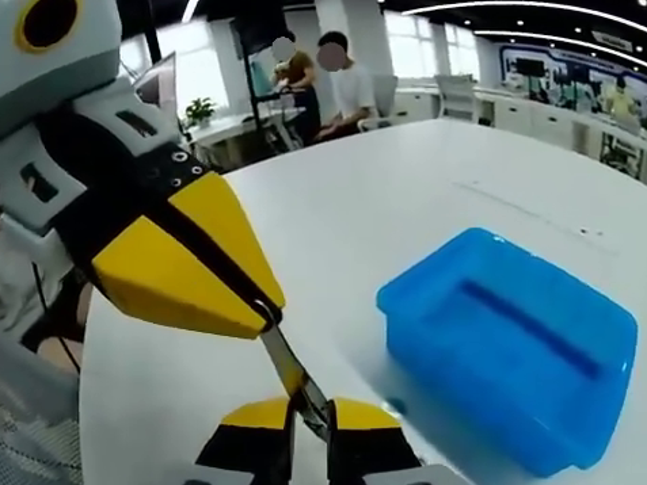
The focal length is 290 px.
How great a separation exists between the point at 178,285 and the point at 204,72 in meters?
4.236

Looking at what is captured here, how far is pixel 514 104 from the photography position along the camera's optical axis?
1.861m

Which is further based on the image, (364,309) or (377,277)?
(377,277)

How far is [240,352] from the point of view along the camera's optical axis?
0.698 feet

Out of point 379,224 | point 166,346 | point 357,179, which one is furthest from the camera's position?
point 357,179

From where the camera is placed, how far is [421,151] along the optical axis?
60.6 cm

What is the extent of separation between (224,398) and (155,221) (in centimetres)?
16.3

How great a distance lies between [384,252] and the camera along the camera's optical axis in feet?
0.986

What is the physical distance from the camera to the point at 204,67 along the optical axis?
3.157 m

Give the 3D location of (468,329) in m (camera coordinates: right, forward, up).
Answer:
(0.114, 0.195, -0.066)

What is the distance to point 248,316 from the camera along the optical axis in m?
0.069

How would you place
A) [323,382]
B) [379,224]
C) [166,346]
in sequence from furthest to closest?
[379,224] → [166,346] → [323,382]

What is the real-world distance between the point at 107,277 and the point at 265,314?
4.2 cm

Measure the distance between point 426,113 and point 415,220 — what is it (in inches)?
112.58

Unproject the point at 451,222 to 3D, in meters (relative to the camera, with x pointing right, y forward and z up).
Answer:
(0.160, 0.334, 0.026)

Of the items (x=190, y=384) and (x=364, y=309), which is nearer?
(x=190, y=384)

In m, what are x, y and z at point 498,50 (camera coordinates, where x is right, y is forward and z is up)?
(3.598, 4.002, 3.940)

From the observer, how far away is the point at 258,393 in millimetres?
179

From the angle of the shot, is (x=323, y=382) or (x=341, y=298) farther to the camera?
(x=341, y=298)

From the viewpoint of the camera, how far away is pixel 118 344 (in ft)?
0.751

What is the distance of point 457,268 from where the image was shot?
0.221 m

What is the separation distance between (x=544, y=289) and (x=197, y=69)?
4.255 meters
